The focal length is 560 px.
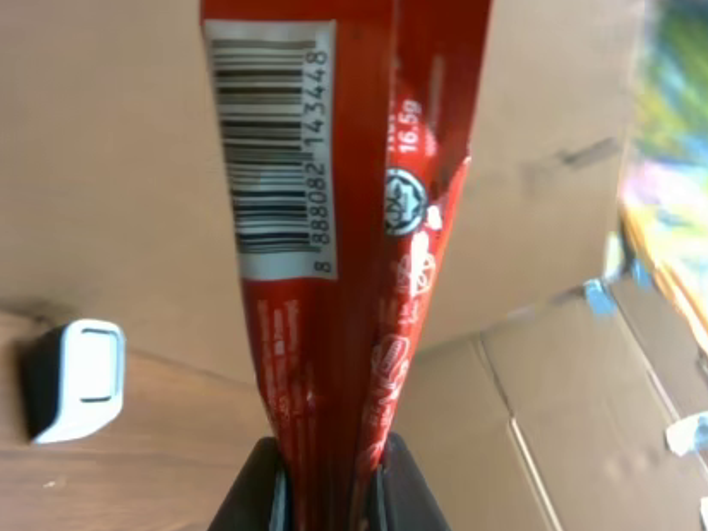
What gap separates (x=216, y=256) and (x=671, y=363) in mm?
1068

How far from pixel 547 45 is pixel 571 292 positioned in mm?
883

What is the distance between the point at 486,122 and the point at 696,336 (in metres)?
0.883

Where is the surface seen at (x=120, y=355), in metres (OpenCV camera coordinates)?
(-0.283, 0.109, 0.655)

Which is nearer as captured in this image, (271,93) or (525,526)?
(271,93)

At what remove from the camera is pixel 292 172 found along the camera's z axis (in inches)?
2.78

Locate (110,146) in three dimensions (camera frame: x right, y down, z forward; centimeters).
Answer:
(-21.8, -10.7, 48.4)

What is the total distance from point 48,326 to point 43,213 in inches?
8.50

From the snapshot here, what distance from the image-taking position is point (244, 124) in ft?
0.228

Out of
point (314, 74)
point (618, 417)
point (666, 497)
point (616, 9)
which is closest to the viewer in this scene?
point (314, 74)

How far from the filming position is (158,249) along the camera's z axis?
63.4 centimetres

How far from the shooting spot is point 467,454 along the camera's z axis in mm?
1339

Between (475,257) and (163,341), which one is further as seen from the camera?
(475,257)

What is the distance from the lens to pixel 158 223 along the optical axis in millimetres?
594

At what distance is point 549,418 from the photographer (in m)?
1.305

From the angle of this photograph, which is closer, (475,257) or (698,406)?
(475,257)

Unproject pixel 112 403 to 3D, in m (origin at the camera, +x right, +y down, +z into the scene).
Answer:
(-0.284, 0.162, 0.632)

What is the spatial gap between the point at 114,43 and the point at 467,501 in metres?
1.226

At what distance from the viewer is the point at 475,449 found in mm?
1336

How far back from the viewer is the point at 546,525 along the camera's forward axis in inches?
48.30

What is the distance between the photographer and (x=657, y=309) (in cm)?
130.8

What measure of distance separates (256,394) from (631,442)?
813mm

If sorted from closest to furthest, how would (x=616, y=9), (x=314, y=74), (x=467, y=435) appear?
(x=314, y=74) → (x=616, y=9) → (x=467, y=435)
